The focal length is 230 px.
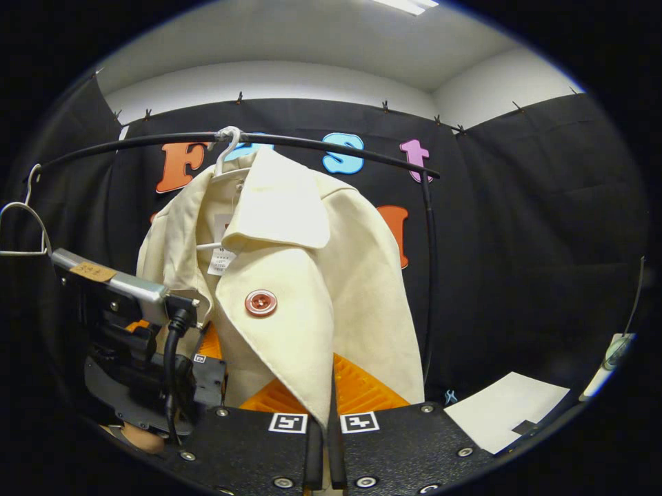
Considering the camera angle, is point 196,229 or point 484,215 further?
point 484,215

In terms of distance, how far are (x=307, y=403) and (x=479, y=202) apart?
1408 millimetres

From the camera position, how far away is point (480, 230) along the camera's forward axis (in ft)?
3.53

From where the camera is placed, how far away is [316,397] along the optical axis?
80mm

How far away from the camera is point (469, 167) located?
112.1 centimetres

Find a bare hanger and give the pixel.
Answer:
(22, 231)

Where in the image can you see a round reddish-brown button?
(261, 303)

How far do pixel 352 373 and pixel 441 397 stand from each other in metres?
1.48

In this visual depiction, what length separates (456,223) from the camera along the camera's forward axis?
1028mm

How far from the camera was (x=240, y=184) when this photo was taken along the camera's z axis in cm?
27.9

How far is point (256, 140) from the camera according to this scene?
28.7 centimetres

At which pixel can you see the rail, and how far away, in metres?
[325, 145], 0.332 metres

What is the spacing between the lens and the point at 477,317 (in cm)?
101.5

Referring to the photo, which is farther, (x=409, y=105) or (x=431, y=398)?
(x=409, y=105)

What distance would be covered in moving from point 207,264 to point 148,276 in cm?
10.2

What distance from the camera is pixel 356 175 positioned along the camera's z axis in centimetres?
92.4

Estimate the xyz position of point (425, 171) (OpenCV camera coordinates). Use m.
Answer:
(0.214, -0.195, 0.440)

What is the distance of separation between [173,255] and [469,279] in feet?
4.11

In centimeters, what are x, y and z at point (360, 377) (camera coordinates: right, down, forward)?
(1.7, 8.2, 10.3)

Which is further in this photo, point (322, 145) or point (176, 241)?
point (322, 145)
